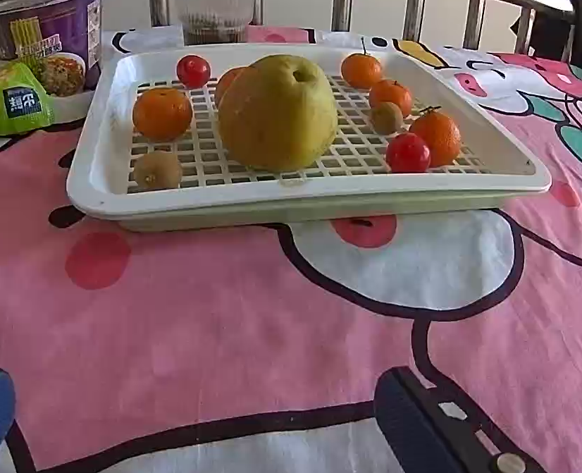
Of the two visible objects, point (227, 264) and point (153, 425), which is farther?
point (227, 264)

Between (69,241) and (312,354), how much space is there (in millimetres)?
145

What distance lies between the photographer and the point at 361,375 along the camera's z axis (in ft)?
0.596

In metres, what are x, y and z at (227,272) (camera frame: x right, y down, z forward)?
(-0.032, 0.018, 0.218)

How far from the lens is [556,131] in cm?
43.4

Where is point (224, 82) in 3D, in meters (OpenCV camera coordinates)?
(-0.044, -0.109, 0.290)

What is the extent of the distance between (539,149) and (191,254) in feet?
1.195

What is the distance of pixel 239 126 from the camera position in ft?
0.786

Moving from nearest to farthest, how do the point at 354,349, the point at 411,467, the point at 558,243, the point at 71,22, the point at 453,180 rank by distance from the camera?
the point at 411,467 < the point at 354,349 < the point at 453,180 < the point at 558,243 < the point at 71,22

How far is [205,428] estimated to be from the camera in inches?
5.98

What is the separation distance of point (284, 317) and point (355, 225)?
83 millimetres

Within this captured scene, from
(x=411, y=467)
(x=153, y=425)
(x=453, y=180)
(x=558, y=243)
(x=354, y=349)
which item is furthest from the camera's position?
(x=558, y=243)

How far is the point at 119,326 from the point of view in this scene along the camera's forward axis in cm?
18.3

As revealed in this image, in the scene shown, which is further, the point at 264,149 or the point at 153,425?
the point at 264,149

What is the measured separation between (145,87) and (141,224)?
8.03 inches

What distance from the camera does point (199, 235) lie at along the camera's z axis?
0.234m

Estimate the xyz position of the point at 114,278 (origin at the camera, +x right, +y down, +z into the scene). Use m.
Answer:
(-0.088, 0.021, 0.203)

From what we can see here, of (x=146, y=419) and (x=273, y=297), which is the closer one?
(x=146, y=419)

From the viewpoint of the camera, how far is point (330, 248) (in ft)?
0.791

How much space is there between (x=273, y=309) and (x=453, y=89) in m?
0.287

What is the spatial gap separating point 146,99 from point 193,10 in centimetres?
17.7

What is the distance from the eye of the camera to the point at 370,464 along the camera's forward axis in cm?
15.1

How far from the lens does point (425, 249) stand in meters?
0.250
